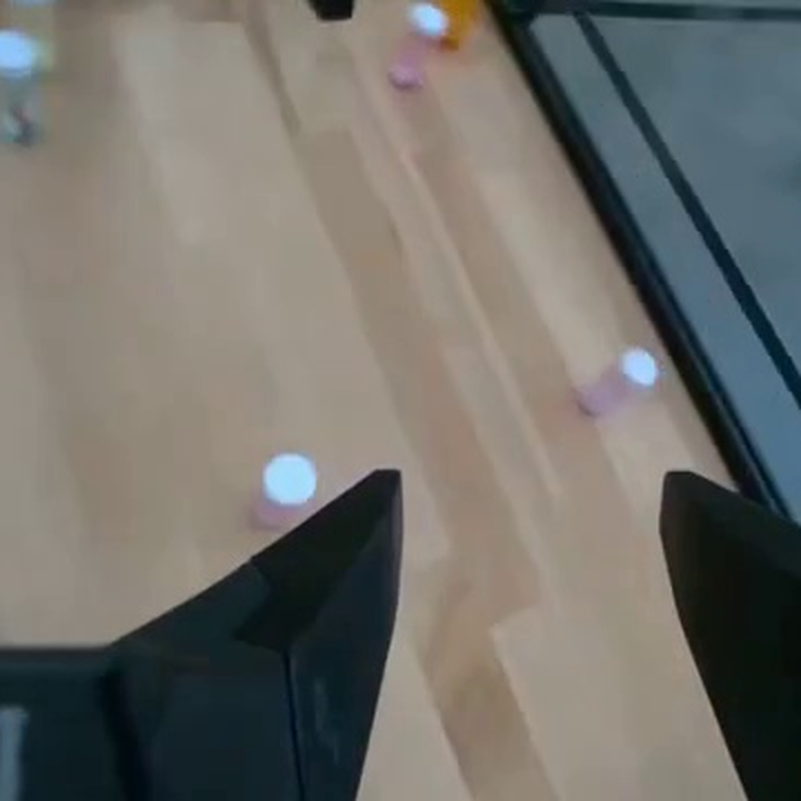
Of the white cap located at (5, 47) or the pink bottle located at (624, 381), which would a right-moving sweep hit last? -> The pink bottle
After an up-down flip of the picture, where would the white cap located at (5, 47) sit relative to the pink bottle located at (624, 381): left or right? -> Left
